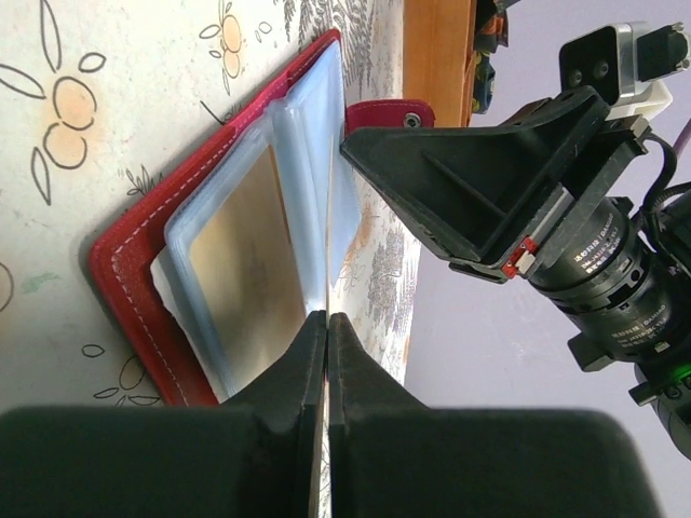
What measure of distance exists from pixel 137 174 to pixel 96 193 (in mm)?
12

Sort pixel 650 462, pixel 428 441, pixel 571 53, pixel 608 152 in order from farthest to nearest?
1. pixel 650 462
2. pixel 571 53
3. pixel 608 152
4. pixel 428 441

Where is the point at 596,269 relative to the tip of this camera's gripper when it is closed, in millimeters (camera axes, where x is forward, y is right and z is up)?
(84, 131, 15)

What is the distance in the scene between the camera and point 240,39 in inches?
5.26

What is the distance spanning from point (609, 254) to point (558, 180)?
1.95 inches

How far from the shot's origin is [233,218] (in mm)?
127

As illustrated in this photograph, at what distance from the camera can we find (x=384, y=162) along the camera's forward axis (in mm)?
211

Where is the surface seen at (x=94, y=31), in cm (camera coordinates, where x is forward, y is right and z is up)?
(8.5, -4.6, 4.2)

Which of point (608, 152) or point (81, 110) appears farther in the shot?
point (608, 152)

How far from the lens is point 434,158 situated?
0.701 feet

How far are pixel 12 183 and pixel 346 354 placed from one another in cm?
7.1

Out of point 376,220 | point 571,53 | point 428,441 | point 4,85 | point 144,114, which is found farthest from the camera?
point 376,220

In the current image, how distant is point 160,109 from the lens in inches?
4.11

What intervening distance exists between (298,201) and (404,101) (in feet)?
0.303

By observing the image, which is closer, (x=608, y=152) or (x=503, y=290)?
(x=608, y=152)

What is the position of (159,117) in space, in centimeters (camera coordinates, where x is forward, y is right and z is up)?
(10.4, -4.2, 3.2)

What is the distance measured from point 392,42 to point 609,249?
20.4cm

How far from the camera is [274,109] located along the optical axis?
14.7 cm

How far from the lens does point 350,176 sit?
22.3cm

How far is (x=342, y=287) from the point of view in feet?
0.899

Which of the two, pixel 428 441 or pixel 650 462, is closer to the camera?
pixel 428 441

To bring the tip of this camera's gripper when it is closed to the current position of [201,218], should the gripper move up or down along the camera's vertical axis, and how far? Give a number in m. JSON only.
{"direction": "up", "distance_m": 0.030}

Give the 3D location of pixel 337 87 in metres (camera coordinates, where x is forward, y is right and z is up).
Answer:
(0.194, -0.004, 0.071)

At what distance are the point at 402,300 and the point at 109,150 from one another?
438 millimetres

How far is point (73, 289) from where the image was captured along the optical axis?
0.086 m

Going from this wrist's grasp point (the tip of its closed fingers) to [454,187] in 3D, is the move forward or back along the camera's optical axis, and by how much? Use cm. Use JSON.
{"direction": "forward", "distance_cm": 6.7}

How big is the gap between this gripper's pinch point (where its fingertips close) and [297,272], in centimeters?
3.2
